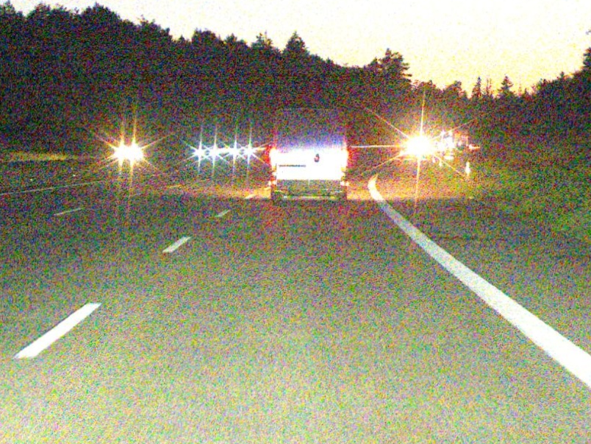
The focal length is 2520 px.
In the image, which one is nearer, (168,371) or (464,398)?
(464,398)

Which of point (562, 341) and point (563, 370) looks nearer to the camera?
point (563, 370)

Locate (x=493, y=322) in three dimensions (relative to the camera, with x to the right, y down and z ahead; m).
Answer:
(1.70, 0.86, 21.69)

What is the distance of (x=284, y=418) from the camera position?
45.8ft

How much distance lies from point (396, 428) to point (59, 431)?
1806 mm

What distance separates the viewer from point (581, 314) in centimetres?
2294

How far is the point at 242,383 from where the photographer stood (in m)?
15.9

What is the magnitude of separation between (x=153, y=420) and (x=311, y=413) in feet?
3.44

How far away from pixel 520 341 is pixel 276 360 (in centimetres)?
272

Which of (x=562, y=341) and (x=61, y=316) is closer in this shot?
(x=562, y=341)

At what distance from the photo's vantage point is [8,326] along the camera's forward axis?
20231 millimetres

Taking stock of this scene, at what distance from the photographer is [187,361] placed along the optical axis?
1732 cm

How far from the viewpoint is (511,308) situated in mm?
23546

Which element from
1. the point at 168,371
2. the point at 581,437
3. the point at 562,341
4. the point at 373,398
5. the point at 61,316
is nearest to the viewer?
the point at 581,437

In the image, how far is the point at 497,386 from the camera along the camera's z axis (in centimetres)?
1606

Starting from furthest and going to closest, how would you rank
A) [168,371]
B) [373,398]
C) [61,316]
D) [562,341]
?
1. [61,316]
2. [562,341]
3. [168,371]
4. [373,398]

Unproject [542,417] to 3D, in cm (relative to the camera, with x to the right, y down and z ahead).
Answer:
(138, 109, 1415)

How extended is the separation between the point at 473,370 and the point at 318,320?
459 centimetres

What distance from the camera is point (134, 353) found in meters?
18.0

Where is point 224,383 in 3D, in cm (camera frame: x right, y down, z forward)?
(-44, 101, 1587)

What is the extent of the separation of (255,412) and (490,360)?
3941 mm

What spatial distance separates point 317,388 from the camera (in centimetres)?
1562

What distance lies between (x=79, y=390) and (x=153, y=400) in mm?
608
